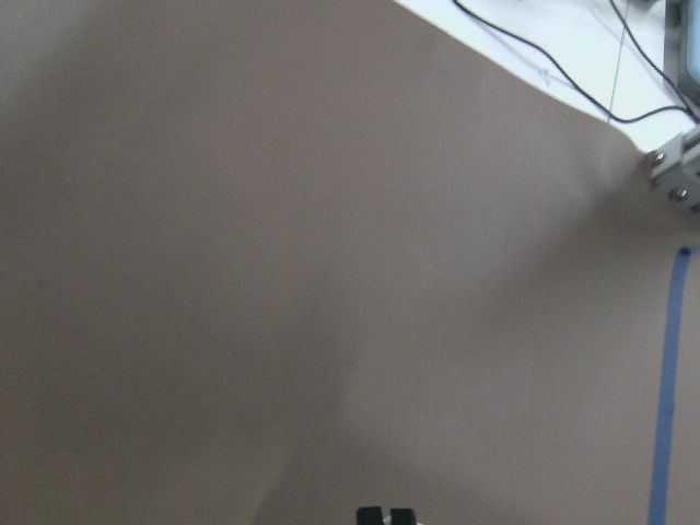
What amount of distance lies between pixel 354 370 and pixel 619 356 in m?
0.15

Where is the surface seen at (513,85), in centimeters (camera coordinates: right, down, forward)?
(10.3, -11.4, 32.2)

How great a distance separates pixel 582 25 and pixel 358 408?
0.54 m

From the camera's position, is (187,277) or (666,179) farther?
(666,179)

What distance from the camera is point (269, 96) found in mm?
259

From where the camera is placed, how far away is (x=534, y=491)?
8.75 inches

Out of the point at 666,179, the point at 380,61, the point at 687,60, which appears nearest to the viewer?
the point at 380,61

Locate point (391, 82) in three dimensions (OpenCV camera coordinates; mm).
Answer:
(23, -104, 290)

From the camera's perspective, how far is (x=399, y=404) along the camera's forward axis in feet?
0.72

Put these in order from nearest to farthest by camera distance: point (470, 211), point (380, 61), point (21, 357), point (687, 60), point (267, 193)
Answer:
point (21, 357) < point (267, 193) < point (470, 211) < point (380, 61) < point (687, 60)

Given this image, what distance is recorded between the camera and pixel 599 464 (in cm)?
23.8

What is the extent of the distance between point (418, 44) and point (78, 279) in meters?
0.23

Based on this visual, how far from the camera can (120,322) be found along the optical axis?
0.20 metres

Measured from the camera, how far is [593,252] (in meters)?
0.29

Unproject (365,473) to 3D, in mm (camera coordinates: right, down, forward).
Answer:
(6, 83, 203)

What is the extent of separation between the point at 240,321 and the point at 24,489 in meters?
0.09

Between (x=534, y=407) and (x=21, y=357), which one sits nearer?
(x=21, y=357)

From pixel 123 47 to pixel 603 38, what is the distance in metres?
0.53

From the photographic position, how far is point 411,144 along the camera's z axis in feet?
0.91

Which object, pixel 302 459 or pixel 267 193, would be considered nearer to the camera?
pixel 302 459

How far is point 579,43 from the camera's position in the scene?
0.55 metres

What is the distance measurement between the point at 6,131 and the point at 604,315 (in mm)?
298

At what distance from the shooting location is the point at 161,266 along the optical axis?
20.9 cm
